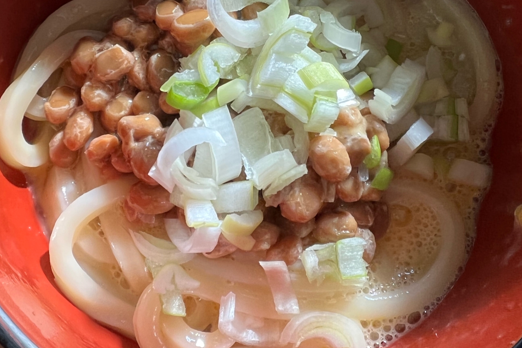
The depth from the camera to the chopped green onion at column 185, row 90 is 18.1 cm.
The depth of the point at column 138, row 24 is 19.6 cm.
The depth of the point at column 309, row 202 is 18.0 cm.
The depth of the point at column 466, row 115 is 19.8 cm.
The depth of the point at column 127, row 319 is 18.1 cm.
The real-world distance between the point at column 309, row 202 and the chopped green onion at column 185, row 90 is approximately 3.8 cm.
